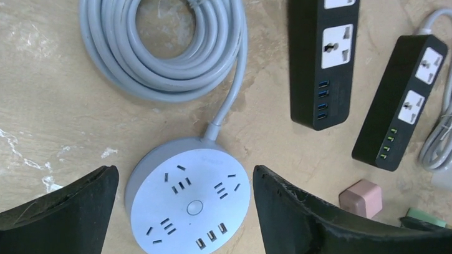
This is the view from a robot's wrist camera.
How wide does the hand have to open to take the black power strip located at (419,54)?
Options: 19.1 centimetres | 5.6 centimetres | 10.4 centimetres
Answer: 5.6 centimetres
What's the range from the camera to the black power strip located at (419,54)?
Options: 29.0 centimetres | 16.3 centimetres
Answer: 29.0 centimetres
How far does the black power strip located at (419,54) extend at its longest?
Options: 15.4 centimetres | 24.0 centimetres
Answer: 15.4 centimetres
